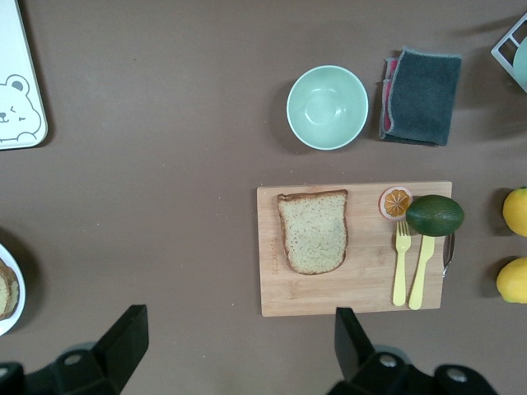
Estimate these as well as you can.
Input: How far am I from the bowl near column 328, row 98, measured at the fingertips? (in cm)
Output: 40.9 cm.
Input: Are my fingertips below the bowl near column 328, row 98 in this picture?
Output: Yes.
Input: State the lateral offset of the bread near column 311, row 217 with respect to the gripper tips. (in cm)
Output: Right 9.2 cm.
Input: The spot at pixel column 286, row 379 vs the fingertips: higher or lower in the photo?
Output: Lower.
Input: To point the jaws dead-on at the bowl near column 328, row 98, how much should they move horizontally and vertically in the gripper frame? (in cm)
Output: Right 11.1 cm and up 17.6 cm.
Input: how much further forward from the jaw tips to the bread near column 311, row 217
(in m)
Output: 0.374 m.
